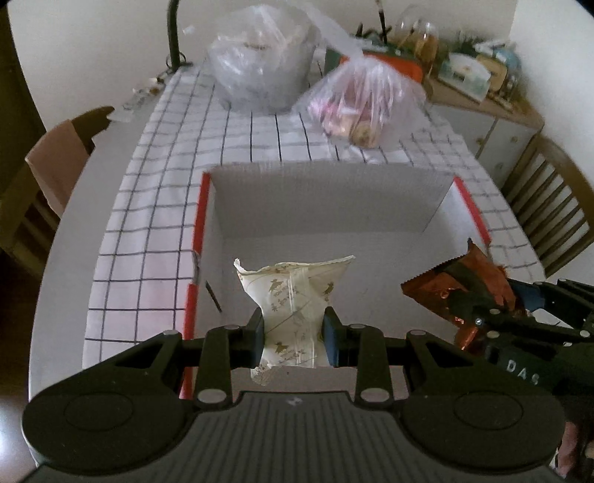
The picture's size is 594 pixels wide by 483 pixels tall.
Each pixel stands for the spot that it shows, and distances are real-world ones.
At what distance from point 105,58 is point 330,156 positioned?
2.618ft

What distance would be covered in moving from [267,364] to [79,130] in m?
0.712

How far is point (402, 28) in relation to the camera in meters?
0.597

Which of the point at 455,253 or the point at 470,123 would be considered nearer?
the point at 455,253

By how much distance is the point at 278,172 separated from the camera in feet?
0.868

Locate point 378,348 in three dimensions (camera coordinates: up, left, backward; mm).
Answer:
(-33, -27, -83)

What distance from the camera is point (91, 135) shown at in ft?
1.694

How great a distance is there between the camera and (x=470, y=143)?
71.5 cm

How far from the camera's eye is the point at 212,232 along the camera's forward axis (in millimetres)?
260

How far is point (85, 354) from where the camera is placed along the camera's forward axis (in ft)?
0.776

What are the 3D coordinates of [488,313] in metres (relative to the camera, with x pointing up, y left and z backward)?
(-0.042, -0.125, -0.143)

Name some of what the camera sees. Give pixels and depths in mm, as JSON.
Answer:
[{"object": "desk", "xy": [74, 207], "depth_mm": 353}, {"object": "open box", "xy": [327, 200], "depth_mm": 299}, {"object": "cream snack packet", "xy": [294, 297], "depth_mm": 133}, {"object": "checked cloth", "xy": [156, 207], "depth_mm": 355}]

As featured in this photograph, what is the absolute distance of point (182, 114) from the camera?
496 millimetres

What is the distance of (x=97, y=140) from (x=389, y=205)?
69.5 centimetres

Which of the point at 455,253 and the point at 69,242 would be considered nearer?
the point at 455,253

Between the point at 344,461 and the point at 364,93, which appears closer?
the point at 344,461

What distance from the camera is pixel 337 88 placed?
402mm
